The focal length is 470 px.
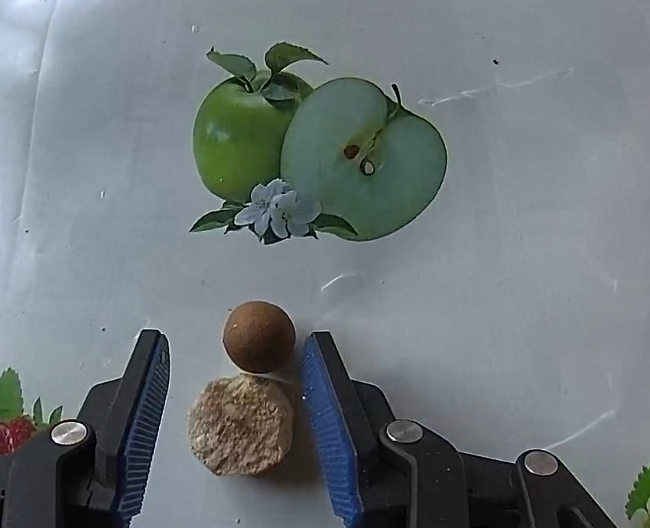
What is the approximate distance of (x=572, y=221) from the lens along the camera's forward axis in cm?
14.3

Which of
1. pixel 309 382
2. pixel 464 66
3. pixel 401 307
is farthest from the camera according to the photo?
pixel 464 66

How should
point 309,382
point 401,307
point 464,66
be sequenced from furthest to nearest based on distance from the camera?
point 464,66, point 401,307, point 309,382

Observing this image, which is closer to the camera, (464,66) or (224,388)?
(224,388)

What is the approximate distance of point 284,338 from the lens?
0.433 ft

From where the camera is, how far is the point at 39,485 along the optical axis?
6.0 cm

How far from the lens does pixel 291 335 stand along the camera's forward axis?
135 millimetres

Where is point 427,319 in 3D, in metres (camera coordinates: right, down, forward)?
(0.032, 0.017, 0.141)

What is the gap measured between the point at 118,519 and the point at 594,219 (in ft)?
0.515

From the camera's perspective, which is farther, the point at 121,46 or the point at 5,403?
the point at 121,46

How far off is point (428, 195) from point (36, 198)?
0.517ft

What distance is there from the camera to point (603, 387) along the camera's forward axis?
0.404 ft

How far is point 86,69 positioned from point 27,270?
95mm

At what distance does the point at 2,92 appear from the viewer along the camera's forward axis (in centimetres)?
18.4

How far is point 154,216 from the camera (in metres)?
0.163

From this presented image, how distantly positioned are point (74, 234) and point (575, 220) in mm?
184

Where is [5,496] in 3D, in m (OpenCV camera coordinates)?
(-0.048, 0.039, 0.056)

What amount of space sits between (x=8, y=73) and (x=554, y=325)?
10.36 inches

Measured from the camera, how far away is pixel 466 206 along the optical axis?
0.495ft

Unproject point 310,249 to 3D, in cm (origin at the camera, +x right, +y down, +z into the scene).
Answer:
(-0.5, -0.5, 15.4)

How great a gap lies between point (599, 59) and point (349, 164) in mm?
119

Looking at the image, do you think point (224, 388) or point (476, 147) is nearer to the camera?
point (224, 388)

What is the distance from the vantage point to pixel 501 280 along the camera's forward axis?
14.1cm
